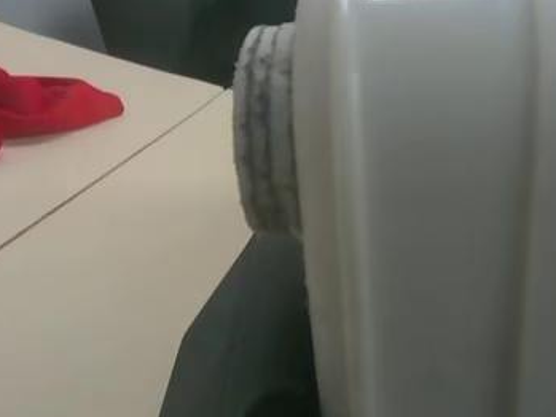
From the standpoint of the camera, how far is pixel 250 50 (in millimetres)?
66

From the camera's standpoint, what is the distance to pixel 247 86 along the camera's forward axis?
0.213 feet

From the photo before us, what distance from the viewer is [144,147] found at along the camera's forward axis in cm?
57.7

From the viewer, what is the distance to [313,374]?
67mm

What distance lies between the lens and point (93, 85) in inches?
25.73

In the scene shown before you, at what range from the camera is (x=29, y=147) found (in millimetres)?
529

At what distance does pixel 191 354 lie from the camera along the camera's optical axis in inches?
2.66

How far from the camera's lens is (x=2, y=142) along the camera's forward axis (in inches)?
21.10

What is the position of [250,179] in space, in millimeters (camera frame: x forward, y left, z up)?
(66, 3, 3)

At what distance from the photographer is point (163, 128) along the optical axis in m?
0.63
